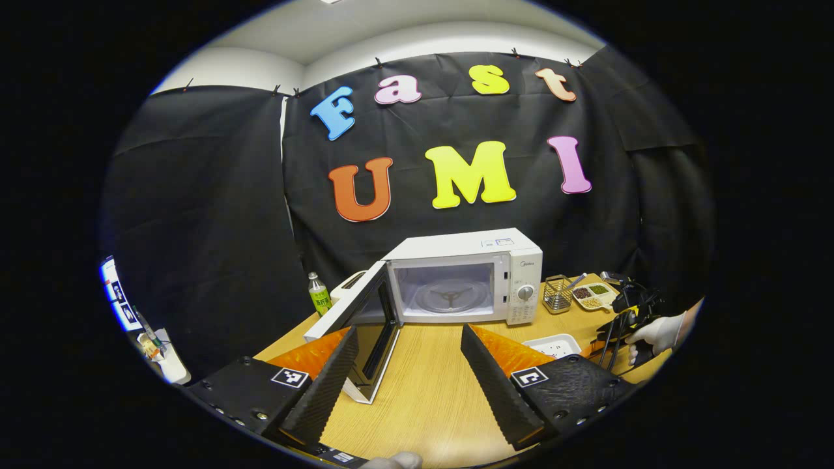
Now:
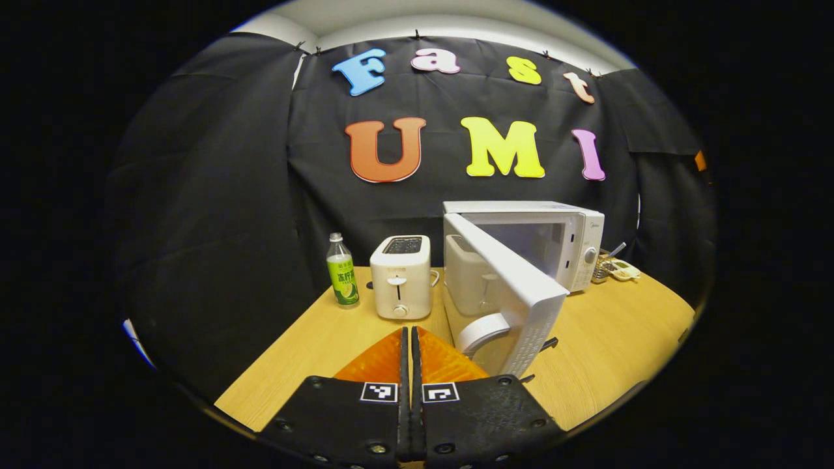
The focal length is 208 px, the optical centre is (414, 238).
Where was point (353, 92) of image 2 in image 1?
[330, 137]
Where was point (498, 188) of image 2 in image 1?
[466, 217]
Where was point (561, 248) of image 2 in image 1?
[493, 286]
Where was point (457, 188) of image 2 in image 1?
[426, 221]
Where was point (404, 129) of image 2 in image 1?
[375, 170]
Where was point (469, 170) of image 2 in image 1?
[435, 204]
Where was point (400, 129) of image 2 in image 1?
[371, 170]
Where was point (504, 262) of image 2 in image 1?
[330, 316]
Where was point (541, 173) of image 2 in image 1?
[511, 195]
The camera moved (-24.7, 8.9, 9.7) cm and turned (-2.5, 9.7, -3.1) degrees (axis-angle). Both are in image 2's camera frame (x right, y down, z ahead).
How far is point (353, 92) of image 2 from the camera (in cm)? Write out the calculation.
In image 1: (330, 137)
Lens distortion: too large to triangulate
Depth by eye ≈ 63.0 cm
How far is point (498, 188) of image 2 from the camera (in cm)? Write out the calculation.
In image 1: (466, 217)
Lens distortion: too large to triangulate
Depth by eye ≈ 72.7 cm
